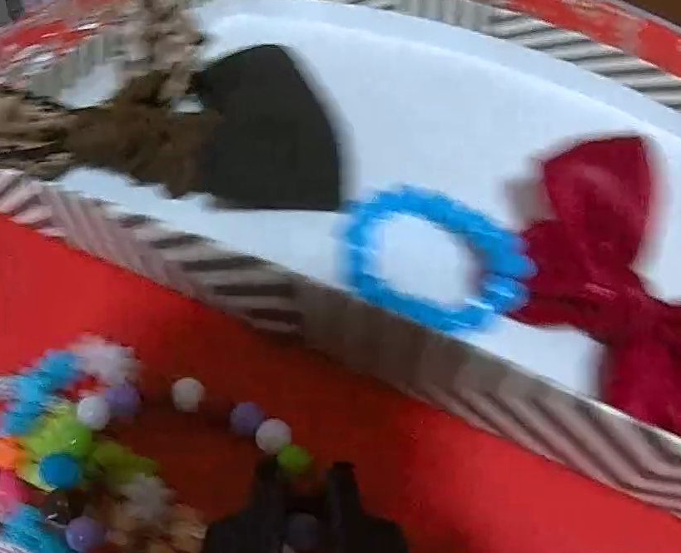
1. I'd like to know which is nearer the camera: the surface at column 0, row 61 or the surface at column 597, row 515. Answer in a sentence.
The surface at column 597, row 515 sits closer.
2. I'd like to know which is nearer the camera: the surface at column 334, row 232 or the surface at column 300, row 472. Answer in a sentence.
The surface at column 300, row 472 sits closer.
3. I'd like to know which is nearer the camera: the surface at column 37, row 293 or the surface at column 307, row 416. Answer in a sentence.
The surface at column 307, row 416 sits closer.
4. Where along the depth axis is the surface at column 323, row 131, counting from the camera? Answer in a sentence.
It's about 0.179m away.
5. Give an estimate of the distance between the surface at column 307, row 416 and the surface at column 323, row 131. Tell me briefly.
roughly 0.100m
